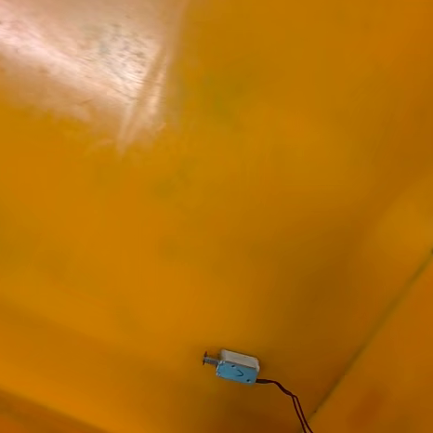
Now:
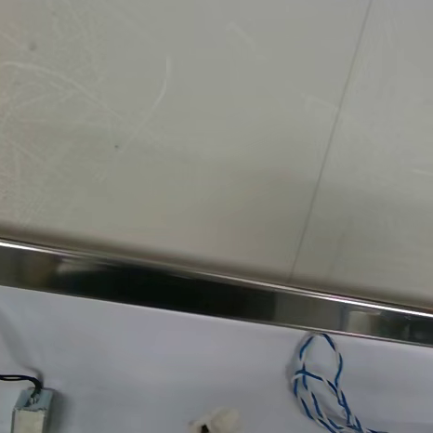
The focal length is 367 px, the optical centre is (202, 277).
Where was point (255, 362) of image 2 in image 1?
out of view
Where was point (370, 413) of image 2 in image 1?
out of view
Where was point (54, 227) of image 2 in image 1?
out of view
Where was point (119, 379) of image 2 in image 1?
out of view
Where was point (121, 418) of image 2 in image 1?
out of view
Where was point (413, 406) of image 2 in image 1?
out of view
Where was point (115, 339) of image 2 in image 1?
out of view
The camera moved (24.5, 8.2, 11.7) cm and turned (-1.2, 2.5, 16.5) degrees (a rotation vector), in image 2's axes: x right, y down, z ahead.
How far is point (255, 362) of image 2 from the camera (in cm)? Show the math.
Match in image 1: out of view, so can't triangulate
Depth by eye ≈ 13.9 cm
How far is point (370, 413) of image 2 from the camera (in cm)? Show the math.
Match in image 1: out of view, so can't triangulate
Depth by eye ≈ 15.6 cm
